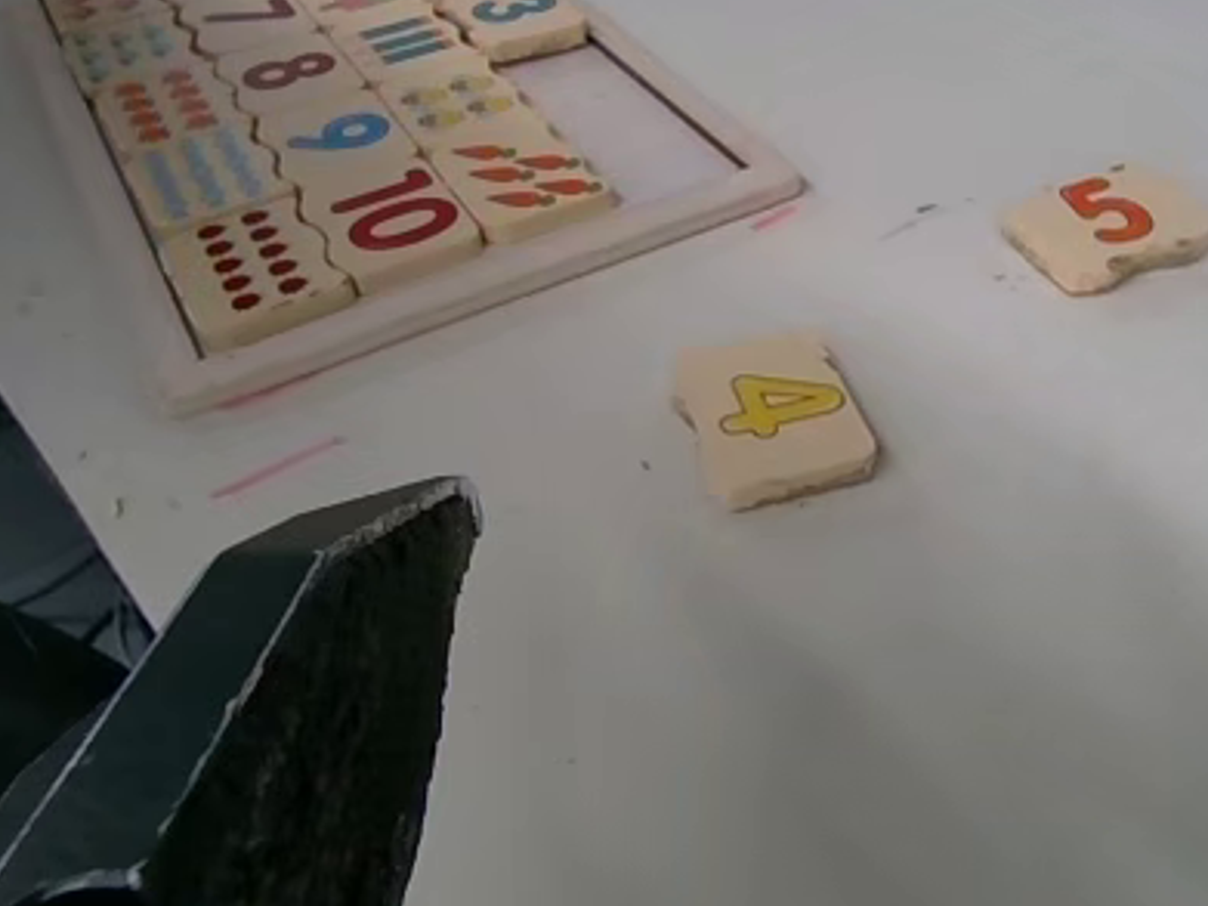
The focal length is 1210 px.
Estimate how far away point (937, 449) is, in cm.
19.6
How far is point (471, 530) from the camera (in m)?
0.104
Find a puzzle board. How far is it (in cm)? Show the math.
Position in the image: (298, 81)
Edges: (89, 212), (612, 22)
Size in the image = sqrt((612 - 89)^2 + (212 - 22)^2) = 556 px
Physical size ≈ 13.0 cm
Depth = focal length * physical size / size in the image = 1210 * 13.0 / 556 = 28.3 cm
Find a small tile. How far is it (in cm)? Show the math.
Position in the image: (251, 276)
Edges: (181, 303), (322, 246)
Size in the image = sqrt((322 - 181)^2 + (303 - 246)^2) = 152 px
Physical size ≈ 2.7 cm
Depth = focal length * physical size / size in the image = 1210 * 2.7 / 152 = 21.5 cm
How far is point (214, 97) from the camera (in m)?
0.275
